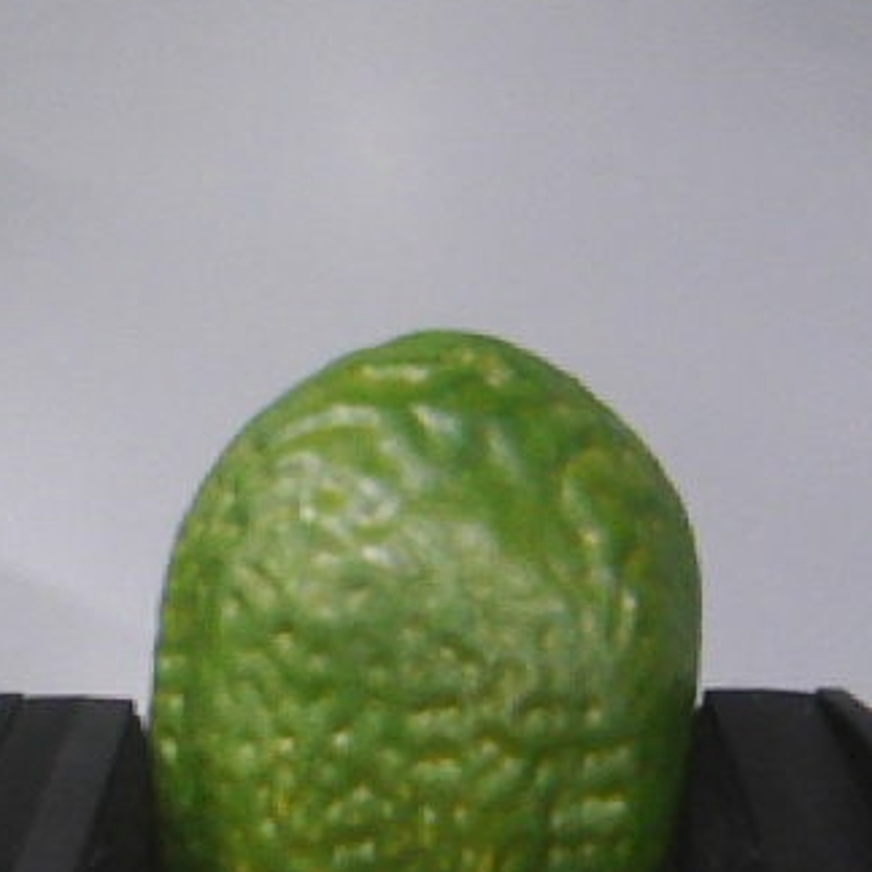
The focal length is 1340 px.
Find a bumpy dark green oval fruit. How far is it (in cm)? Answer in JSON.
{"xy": [433, 600], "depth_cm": 10.3}
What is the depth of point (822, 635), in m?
1.19
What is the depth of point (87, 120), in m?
1.81
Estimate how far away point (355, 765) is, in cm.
10.6
